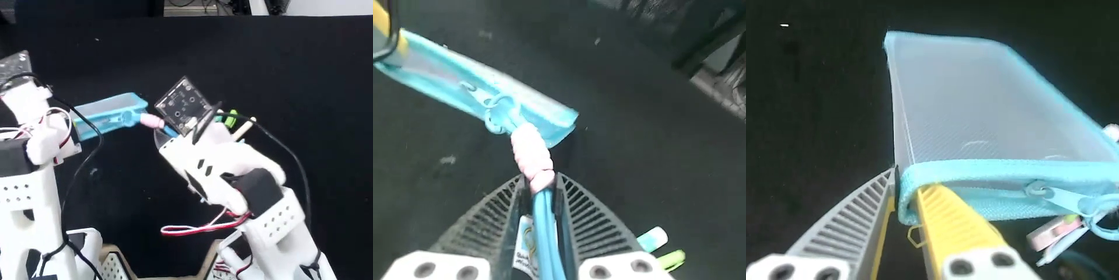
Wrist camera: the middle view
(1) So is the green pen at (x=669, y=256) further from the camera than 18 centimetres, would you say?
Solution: yes
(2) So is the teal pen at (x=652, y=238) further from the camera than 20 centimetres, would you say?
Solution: yes
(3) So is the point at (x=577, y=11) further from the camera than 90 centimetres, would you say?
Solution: no
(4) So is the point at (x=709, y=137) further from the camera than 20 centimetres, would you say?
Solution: yes
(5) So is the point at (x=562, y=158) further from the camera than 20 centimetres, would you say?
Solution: yes
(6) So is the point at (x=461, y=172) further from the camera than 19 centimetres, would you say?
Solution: yes
